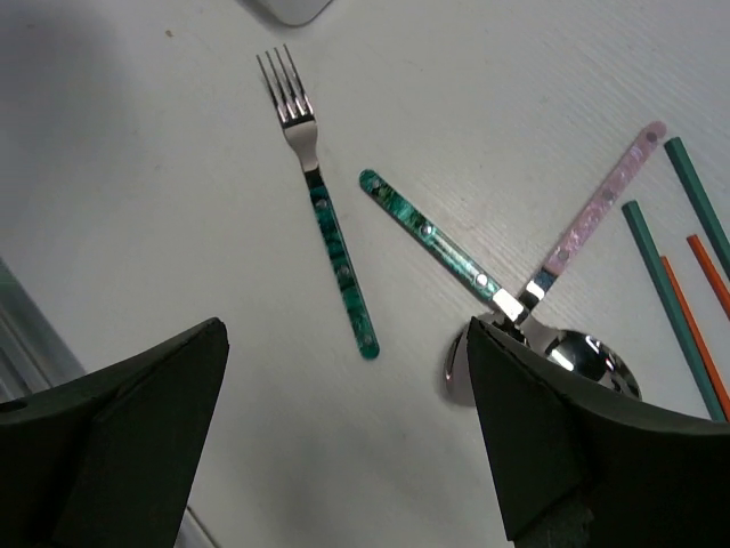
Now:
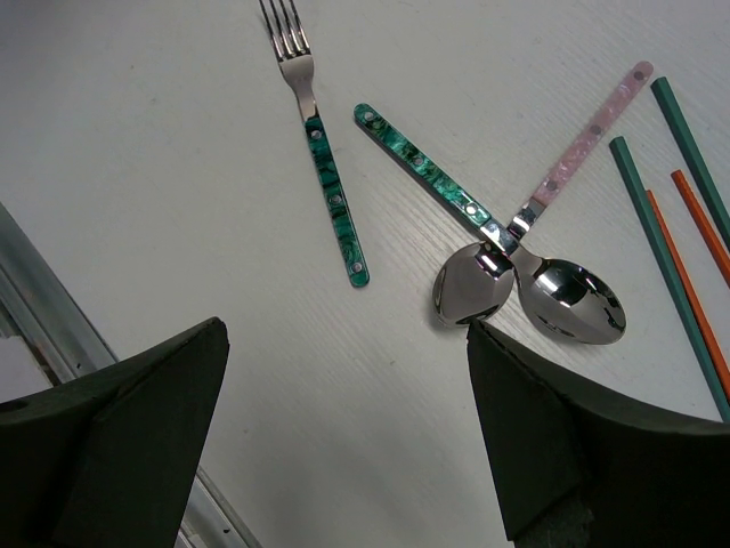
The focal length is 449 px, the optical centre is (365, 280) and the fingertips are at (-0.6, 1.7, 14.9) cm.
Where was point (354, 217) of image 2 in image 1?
[362, 288]
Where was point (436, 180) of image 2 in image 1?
[444, 250]
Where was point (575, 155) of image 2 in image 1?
[587, 222]
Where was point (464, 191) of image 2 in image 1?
[473, 261]
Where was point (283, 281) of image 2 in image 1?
[293, 354]
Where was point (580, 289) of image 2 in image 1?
[598, 370]
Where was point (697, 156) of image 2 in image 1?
[713, 219]
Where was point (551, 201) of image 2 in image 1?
[563, 271]
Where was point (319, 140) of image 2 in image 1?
[325, 210]
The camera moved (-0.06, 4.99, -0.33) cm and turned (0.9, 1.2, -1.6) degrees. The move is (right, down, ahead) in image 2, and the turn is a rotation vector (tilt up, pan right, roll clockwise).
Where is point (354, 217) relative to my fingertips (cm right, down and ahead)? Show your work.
Same point in image 1: (362, 288)
Lens distortion: small
Corrected for the turn = (362, 288) rotated by (-0.9, -1.2, 1.6) degrees = (352, 295)
Parallax in y = 295 - 217 = 78 px
Pixels from centre = 295 - 280 = 15 px
Depth = (focal length * move down - pixels from centre * move ahead) / parallax = (449 * 4.99 - 15 * (-0.33)) / 78 = (2240.51 - (-4.95)) / 78 = 2245.46 / 78 = 28.8 cm
Right of the camera = (x - centre x) * depth / focal length = (354 - 365) * 28.8 / 449 = -0.7 cm
Down from the camera = (y - centre y) * depth / focal length = (217 - 280) * 28.8 / 449 = -4.0 cm
Offset = (right, down, depth) - fingertips = (-0.7, -4.0, 28.8) - (-0.6, 1.7, 14.9) = (-0.1, -5.7, 13.9) cm
Would closing now pinch that exact spot? no
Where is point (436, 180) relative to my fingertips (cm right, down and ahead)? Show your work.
Same point in image 1: (444, 250)
Lens distortion: small
Corrected for the turn = (444, 250) rotated by (-0.9, -1.2, 1.6) degrees = (435, 259)
Parallax in y = 259 - 180 = 79 px
Pixels from centre = 259 - 280 = -21 px
Depth = (focal length * move down - pixels from centre * move ahead) / parallax = (449 * 4.99 - (-21) * (-0.33)) / 79 = (2240.51 - 6.93) / 79 = 2233.58 / 79 = 28.3 cm
Right of the camera = (x - centre x) * depth / focal length = (436 - 365) * 28.3 / 449 = 4.5 cm
Down from the camera = (y - centre y) * depth / focal length = (180 - 280) * 28.3 / 449 = -6.3 cm
Offset = (right, down, depth) - fingertips = (4.5, -6.3, 28.3) - (-0.6, 1.7, 14.9) = (5.1, -8.0, 13.4) cm
Would closing now pinch that exact spot? no
